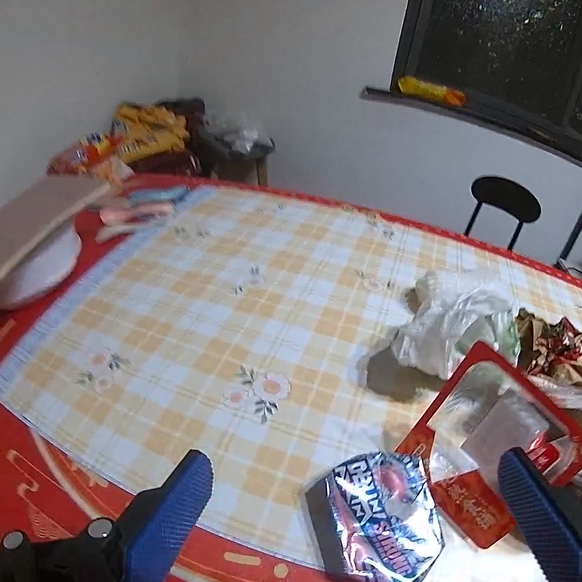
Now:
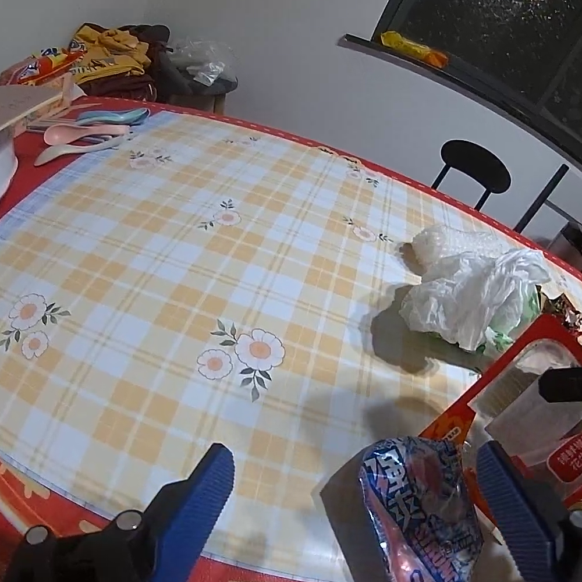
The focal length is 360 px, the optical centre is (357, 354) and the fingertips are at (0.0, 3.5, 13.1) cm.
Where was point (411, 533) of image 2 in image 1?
[370, 529]
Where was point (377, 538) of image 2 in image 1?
[337, 530]
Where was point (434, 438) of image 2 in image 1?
[404, 453]
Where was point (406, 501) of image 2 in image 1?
[369, 503]
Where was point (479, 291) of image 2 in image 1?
[440, 326]
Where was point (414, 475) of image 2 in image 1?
[380, 482]
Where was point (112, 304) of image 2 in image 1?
[161, 355]
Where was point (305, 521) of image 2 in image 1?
[290, 513]
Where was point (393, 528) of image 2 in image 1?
[353, 524]
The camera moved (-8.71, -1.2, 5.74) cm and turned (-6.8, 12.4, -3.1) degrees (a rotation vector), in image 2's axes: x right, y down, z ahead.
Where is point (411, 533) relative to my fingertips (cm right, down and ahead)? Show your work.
Match in image 1: (370, 529)
Lens distortion: significant, but it mostly cancels in the depth
Without the rotation = (370, 529) rotated by (6.8, -12.4, 3.1) degrees = (284, 480)
Parallax in x = 284 - 411 = -127 px
Pixels from centre = 284 - 357 = -73 px
Depth = (focal length * move right - pixels from centre * move ahead) / parallax = (360 * (-8.71) - (-73) * 5.74) / (-127) = (-3135.6 - (-419.02)) / (-127) = -2716.58 / (-127) = 21.4 cm
Right of the camera ~ 3.6 cm
Down from the camera ~ 11.8 cm
From the fingertips = (right, down, depth) - fingertips = (3.6, 11.8, 21.4) - (0.0, 3.5, 13.1) = (3.6, 8.3, 8.3) cm
Between the fingers? no
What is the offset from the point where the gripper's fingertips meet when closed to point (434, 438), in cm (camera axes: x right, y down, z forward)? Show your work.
Match in image 1: (404, 453)
Lens distortion: small
Without the rotation = (404, 453) rotated by (6.8, -12.4, 3.1) degrees = (321, 408)
Parallax in x = 321 - 434 = -113 px
Pixels from centre = 321 - 357 = -36 px
Depth = (focal length * move right - pixels from centre * move ahead) / parallax = (360 * (-8.71) - (-36) * 5.74) / (-113) = (-3135.6 - (-206.64)) / (-113) = -2928.96 / (-113) = 25.9 cm
Right of the camera ~ 5.7 cm
Down from the camera ~ 6.3 cm
From the fingertips = (right, down, depth) - fingertips = (5.7, 6.3, 25.9) - (0.0, 3.5, 13.1) = (5.7, 2.8, 12.8) cm
Between the fingers? no
